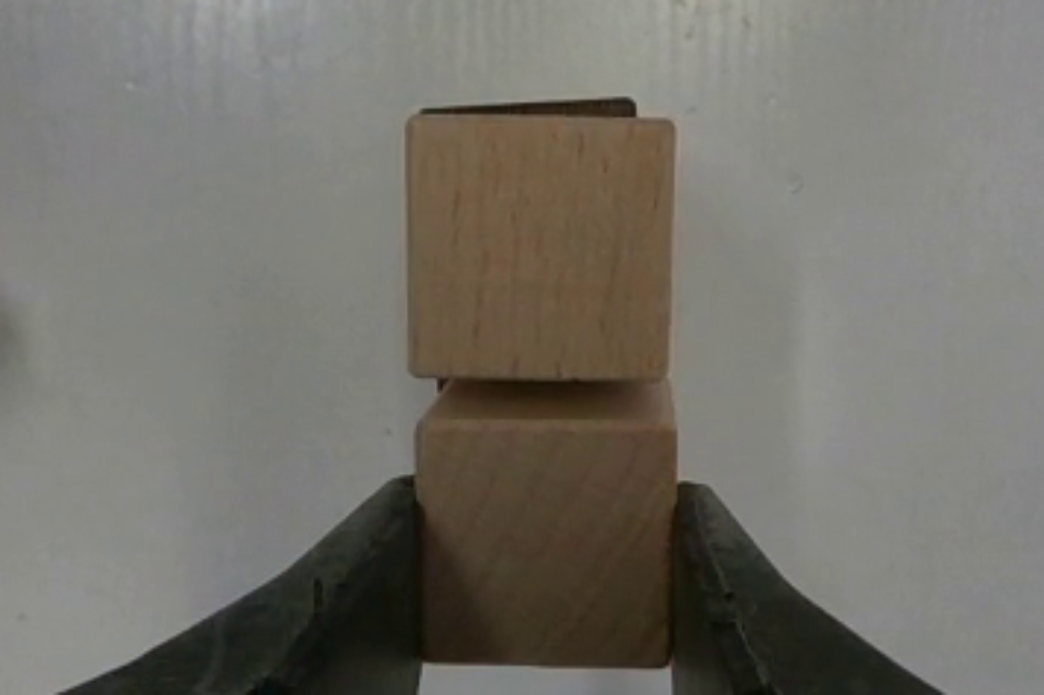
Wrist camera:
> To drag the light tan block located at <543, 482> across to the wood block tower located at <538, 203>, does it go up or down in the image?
up
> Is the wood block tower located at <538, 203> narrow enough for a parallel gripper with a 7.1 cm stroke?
yes
